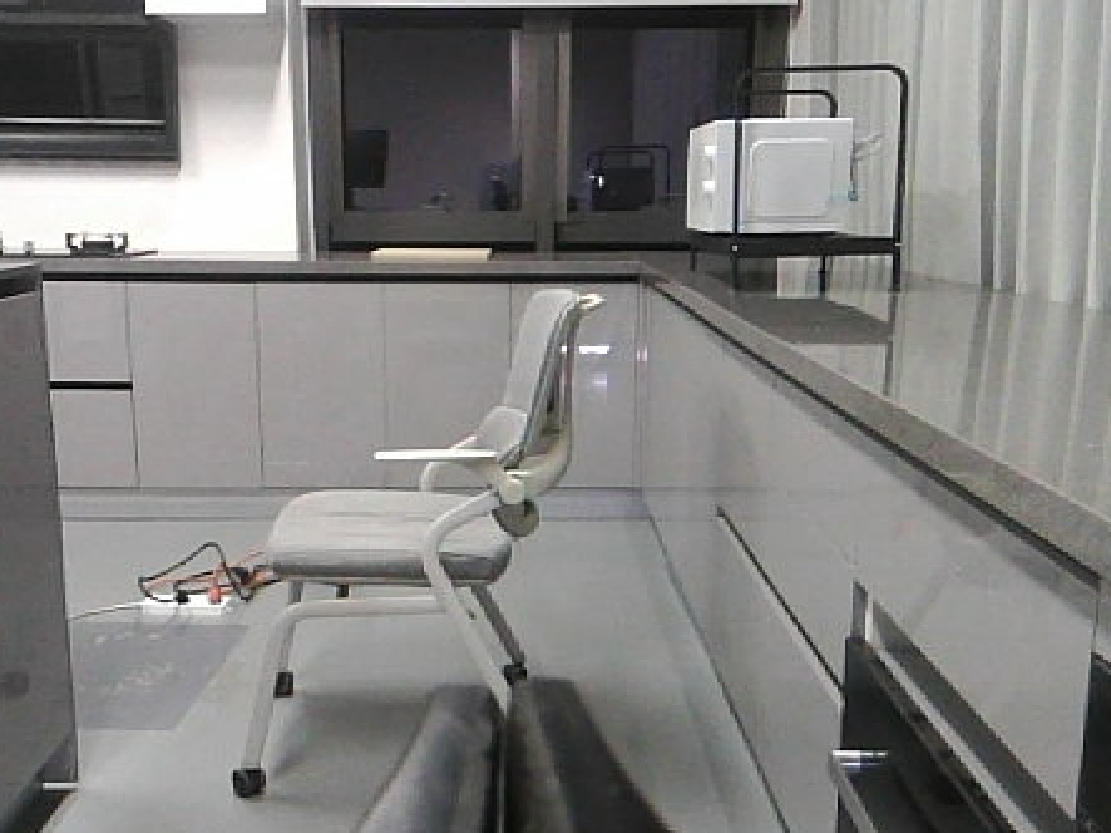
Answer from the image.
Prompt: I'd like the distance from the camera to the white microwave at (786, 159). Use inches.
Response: 106.7

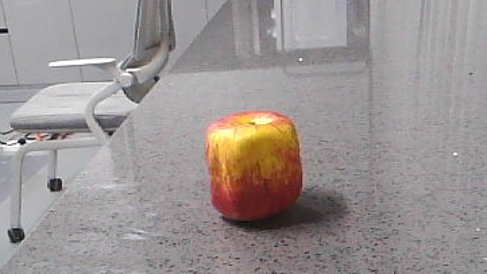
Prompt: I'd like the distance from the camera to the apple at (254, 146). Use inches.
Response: 16.5

